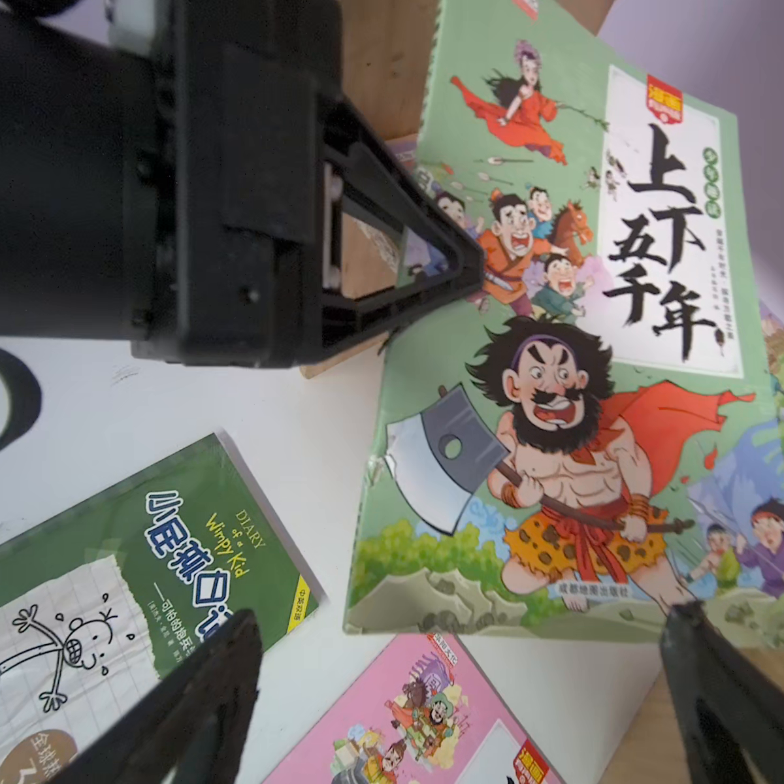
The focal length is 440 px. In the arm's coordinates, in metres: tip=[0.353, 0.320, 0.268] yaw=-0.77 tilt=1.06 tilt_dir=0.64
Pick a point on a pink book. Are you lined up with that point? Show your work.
Pink book: at (418, 725)
Going straight down, the gripper lands at: (350, 670)
Offset right in the picture: about 0.050 m
Offset up in the picture: about -0.028 m
Picture right, in the arm's axes = (cos(yaw), sin(yaw)) = (cos(-0.77), sin(-0.77)) = (0.718, -0.696)
Picture up, in the arm's axes = (-sin(yaw), cos(yaw)) = (0.696, 0.718)
Move = offset right * picture right + offset up * picture up = 0.050 * (0.718, -0.696) + (-0.028) * (0.696, 0.718) = (0.016, -0.055) m
Target = tip + move = (0.353, 0.320) + (0.016, -0.055) = (0.369, 0.265) m
Distance to move = sqrt(0.016^2 + (-0.055)^2) = 0.057 m
Lined up (within 0.02 m)? 0.057 >= 0.02, so no
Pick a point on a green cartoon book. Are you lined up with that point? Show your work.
Green cartoon book: at (575, 483)
Going straight down, the gripper lands at: (350, 670)
Offset right in the picture: about 0.055 m
Offset up in the picture: about 0.052 m
Picture right, in the arm's axes = (cos(yaw), sin(yaw)) = (cos(-0.77), sin(-0.77)) = (0.718, -0.696)
Picture up, in the arm's axes = (-sin(yaw), cos(yaw)) = (0.696, 0.718)
Move = offset right * picture right + offset up * picture up = 0.055 * (0.718, -0.696) + 0.052 * (0.696, 0.718) = (0.076, -0.001) m
Target = tip + move = (0.353, 0.320) + (0.076, -0.001) = (0.429, 0.319) m
Distance to move = sqrt(0.076^2 + (-0.001)^2) = 0.076 m
Lined up (within 0.02 m)? 0.076 >= 0.02, so no
